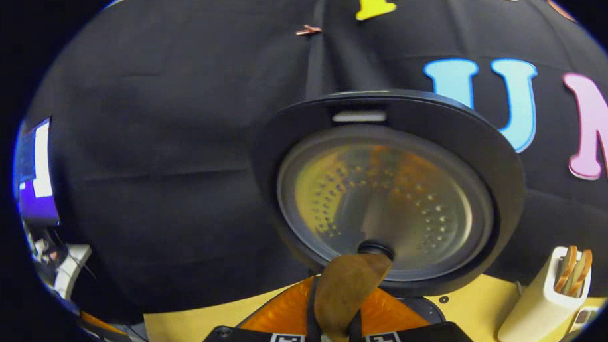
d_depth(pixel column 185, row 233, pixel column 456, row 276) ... 65.8 cm.
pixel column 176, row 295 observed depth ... 68.1 cm.
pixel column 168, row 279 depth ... 68.1 cm.
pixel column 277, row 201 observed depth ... 22.2 cm.
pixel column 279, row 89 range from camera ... 83.5 cm.
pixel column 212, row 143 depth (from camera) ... 82.9 cm.
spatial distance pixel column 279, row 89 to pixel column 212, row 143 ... 37.2 cm.
